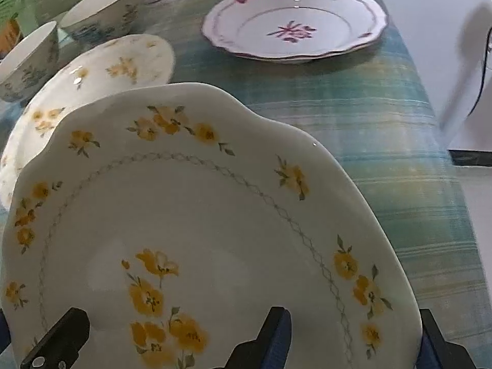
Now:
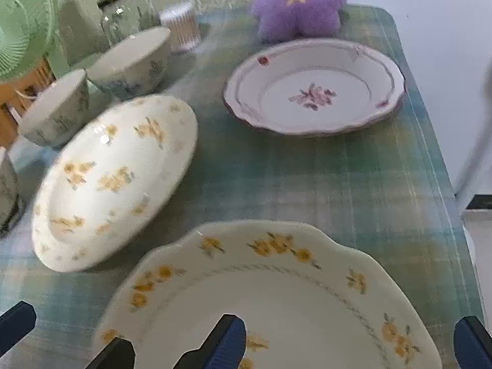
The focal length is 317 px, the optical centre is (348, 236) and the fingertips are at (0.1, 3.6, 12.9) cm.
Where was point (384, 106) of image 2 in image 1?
[367, 36]
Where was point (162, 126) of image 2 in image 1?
[136, 62]
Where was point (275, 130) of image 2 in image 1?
[255, 55]
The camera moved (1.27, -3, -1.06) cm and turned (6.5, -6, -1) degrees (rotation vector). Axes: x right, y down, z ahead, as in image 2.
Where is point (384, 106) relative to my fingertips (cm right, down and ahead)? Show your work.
In image 1: (367, 36)
Lens distortion: too large to triangulate
Depth ≈ 25.6 cm
Right of the camera ≈ 3.1 cm
Down from the camera ≈ -11.2 cm
Offset = (right, down, depth) - fingertips = (3.1, -11.2, 25.6) - (0.1, 3.6, 12.9) = (3.0, -14.8, 12.7) cm
Between the fingers? no
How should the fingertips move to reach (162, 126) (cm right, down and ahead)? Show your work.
In image 1: (136, 62)
Lens distortion: too large to triangulate
Depth ≈ 25.6 cm
Right of the camera ≈ -18.2 cm
Down from the camera ≈ -10.7 cm
Offset = (right, down, depth) - fingertips = (-18.2, -10.7, 25.6) - (0.1, 3.6, 12.9) = (-18.3, -14.3, 12.7) cm
Between the fingers? no
